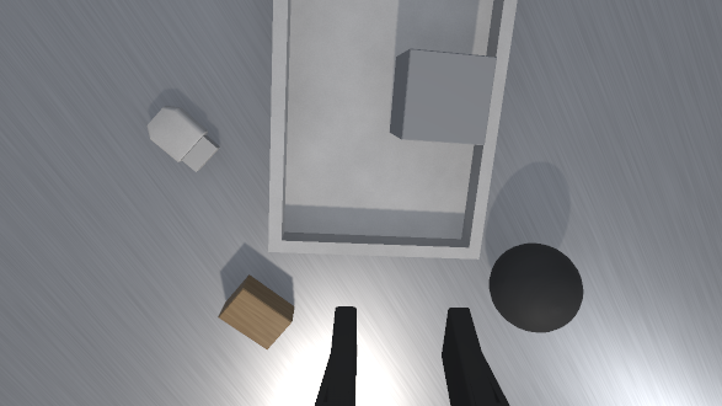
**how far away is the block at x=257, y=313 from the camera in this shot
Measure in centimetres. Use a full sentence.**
The block at x=257, y=313 lies at roughly 26.0 centimetres from the camera.

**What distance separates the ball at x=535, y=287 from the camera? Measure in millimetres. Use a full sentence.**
The range from the camera to the ball at x=535, y=287 is 236 millimetres.

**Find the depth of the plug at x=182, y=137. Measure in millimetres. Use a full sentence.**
The plug at x=182, y=137 sits 240 millimetres from the camera.

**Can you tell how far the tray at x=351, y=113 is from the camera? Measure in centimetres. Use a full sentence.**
The range from the camera to the tray at x=351, y=113 is 25.0 centimetres.

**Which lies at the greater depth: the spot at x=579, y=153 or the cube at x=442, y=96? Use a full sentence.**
Of the spot at x=579, y=153 and the cube at x=442, y=96, the one sitting further away is the spot at x=579, y=153.

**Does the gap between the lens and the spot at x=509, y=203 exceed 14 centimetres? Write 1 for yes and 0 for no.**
1

